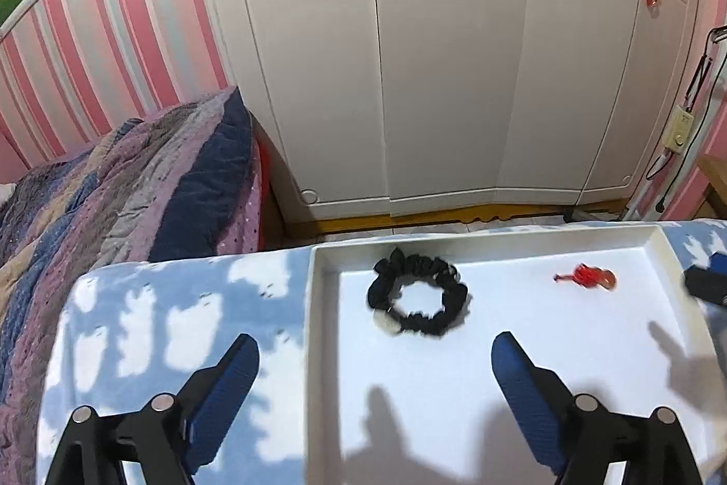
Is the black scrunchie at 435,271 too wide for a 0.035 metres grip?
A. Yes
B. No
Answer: A
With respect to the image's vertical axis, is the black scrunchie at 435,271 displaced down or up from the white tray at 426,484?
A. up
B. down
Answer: A
